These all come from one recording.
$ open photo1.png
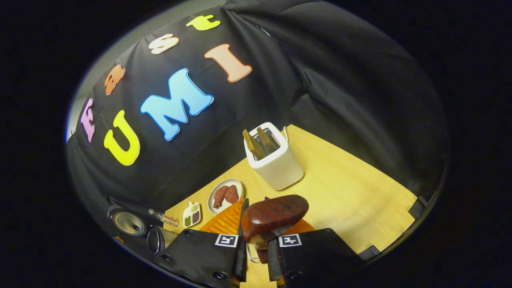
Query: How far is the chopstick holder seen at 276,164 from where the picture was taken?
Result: 12.4 inches
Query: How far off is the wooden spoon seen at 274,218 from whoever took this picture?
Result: 2.3 inches
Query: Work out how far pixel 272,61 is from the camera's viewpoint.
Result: 22.9 inches
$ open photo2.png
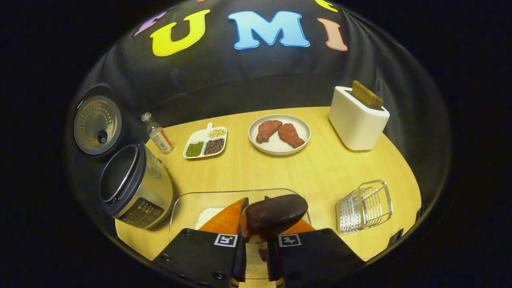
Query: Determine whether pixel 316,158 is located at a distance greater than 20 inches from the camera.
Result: No
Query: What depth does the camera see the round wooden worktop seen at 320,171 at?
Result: 11.5 inches
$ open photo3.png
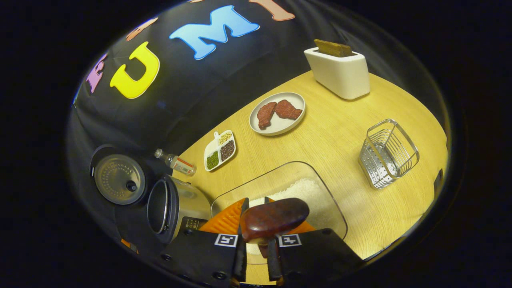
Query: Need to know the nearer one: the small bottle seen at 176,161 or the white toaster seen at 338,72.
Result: The white toaster
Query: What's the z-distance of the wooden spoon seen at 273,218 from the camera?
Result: 2.4 inches
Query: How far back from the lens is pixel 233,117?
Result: 22.8 inches
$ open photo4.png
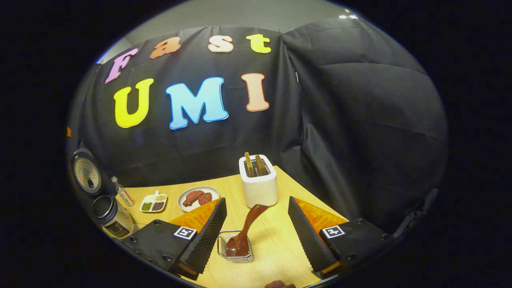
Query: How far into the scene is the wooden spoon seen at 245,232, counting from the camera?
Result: 8.3 inches
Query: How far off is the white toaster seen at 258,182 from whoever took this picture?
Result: 15.3 inches
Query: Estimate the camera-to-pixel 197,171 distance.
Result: 27.9 inches
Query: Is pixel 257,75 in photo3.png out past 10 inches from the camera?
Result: Yes
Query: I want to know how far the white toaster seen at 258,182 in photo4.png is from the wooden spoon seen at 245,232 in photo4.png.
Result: 7.7 inches
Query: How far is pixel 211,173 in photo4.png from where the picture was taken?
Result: 29.4 inches
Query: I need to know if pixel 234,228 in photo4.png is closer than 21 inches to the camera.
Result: Yes
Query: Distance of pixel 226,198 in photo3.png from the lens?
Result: 13.5 inches
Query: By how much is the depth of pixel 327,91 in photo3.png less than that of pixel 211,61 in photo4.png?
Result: 9.2 inches
